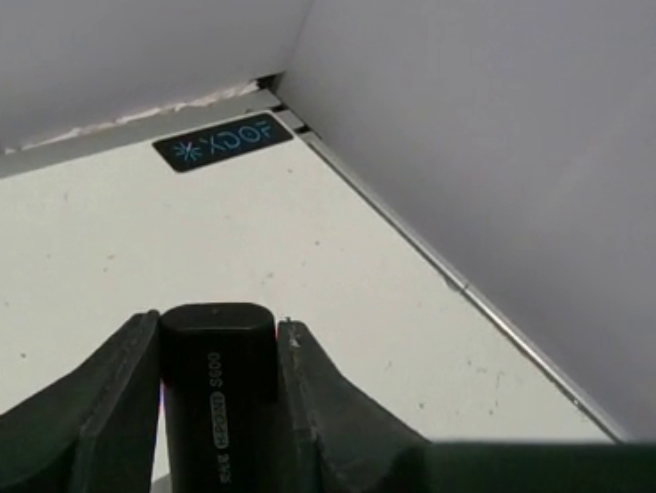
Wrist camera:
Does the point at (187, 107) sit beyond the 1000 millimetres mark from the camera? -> no
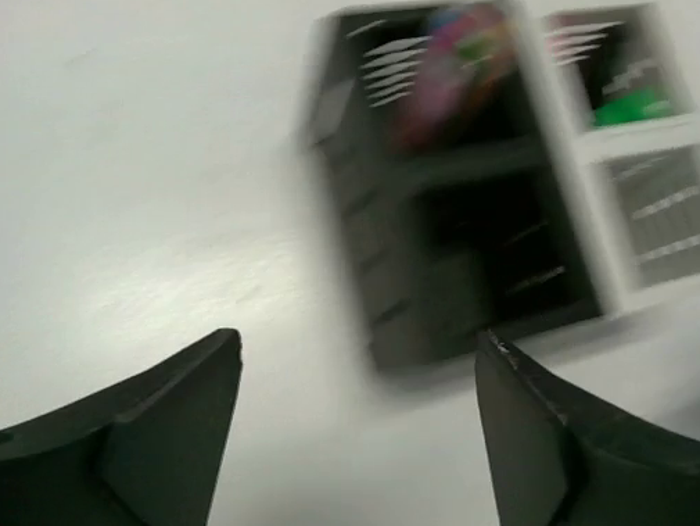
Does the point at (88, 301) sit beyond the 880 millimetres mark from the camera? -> no
